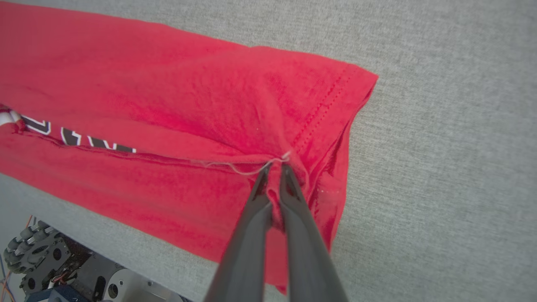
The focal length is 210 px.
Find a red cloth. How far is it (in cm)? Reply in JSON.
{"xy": [202, 100], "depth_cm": 12.3}
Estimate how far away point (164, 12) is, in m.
0.15
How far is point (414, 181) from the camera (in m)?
0.12
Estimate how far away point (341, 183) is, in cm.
11.6
